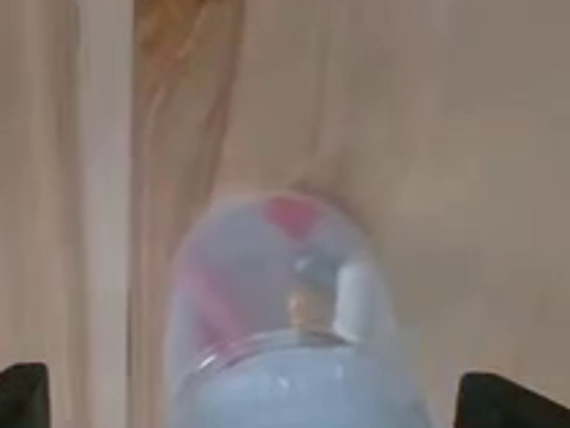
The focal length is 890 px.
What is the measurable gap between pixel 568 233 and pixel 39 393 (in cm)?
10.2

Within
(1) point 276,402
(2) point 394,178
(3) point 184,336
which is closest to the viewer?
(1) point 276,402

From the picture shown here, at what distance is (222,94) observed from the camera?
146mm

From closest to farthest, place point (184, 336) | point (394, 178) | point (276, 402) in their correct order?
1. point (276, 402)
2. point (184, 336)
3. point (394, 178)

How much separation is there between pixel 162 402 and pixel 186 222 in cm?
4.0

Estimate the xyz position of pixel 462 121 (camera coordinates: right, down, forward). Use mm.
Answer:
(29, -15, 151)

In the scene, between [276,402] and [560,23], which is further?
[560,23]

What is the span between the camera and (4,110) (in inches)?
5.65

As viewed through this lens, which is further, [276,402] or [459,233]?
[459,233]

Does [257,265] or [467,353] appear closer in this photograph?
[257,265]

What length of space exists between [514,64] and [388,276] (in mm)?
42

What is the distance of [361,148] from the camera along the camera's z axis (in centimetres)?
15.2

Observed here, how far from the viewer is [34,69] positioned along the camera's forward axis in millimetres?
141

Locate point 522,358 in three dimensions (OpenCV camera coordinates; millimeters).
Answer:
(45, 28, 173)

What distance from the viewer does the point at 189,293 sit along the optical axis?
5.60 inches

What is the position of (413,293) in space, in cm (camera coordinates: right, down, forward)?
(2.3, 1.5, 16.5)

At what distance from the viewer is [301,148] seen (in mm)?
151

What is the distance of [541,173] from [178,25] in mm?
66

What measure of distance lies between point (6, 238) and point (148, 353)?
35 millimetres

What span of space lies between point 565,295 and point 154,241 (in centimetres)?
7.6

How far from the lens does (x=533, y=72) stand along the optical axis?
0.149m

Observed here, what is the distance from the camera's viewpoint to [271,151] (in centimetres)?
15.1

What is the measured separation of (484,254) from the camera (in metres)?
0.162
